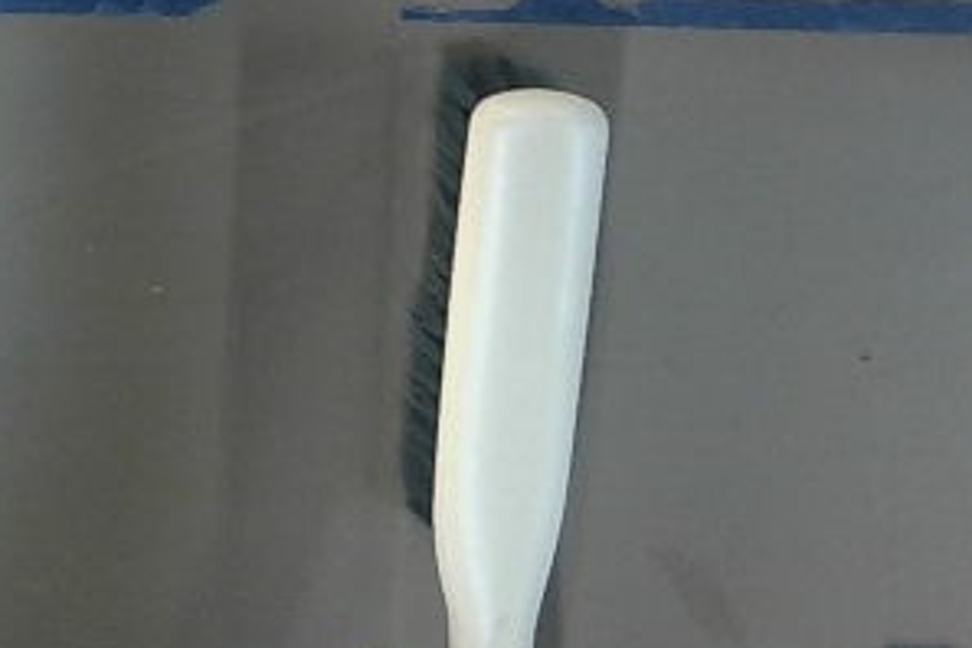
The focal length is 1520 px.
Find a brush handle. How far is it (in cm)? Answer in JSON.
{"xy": [541, 145], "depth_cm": 40.1}
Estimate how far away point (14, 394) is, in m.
0.452
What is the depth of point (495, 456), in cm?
41.7
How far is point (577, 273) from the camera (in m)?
0.411
